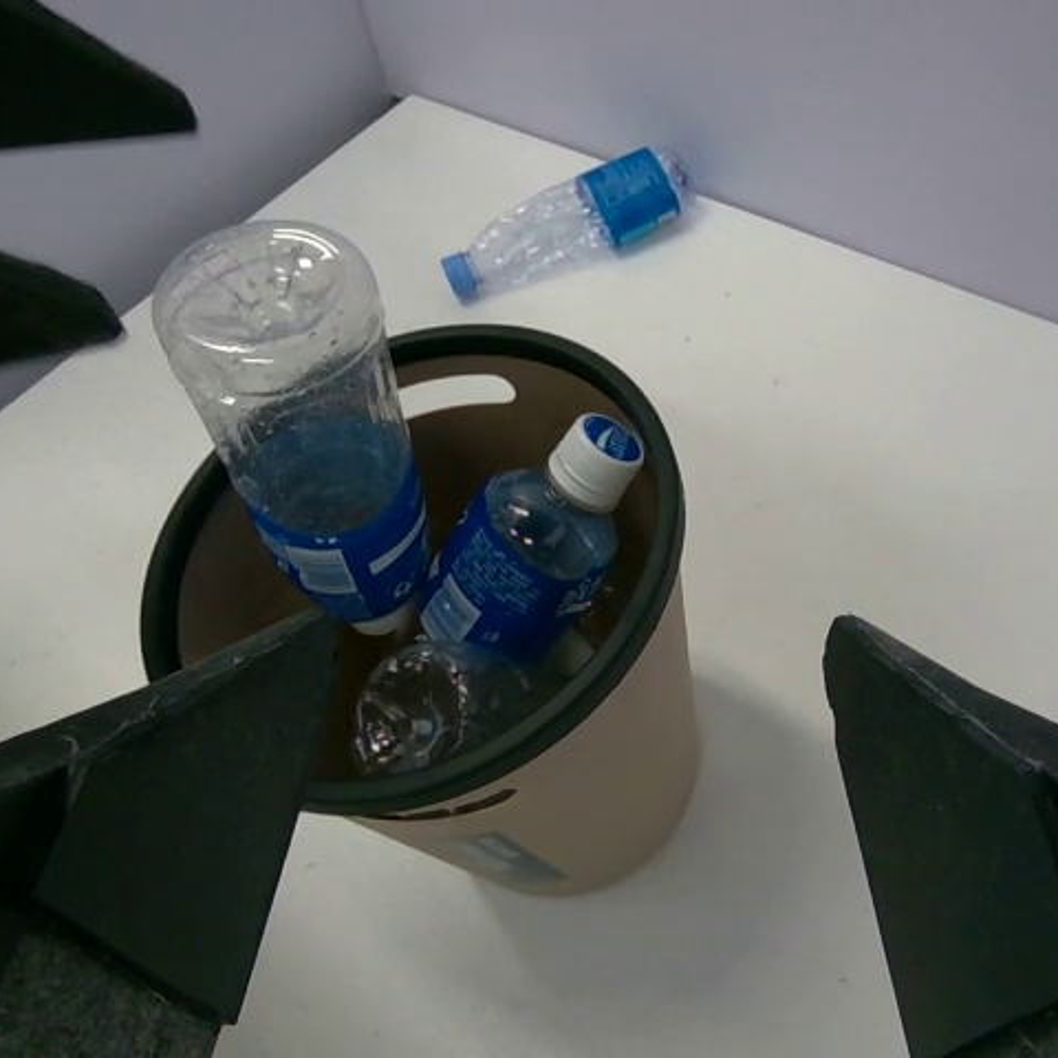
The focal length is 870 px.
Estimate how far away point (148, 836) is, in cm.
9.1
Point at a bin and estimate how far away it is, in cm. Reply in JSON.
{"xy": [554, 810], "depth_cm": 31.2}
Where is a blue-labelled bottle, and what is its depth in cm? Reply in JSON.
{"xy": [270, 318], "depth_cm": 24.7}
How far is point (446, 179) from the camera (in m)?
0.84
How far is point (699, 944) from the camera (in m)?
0.43
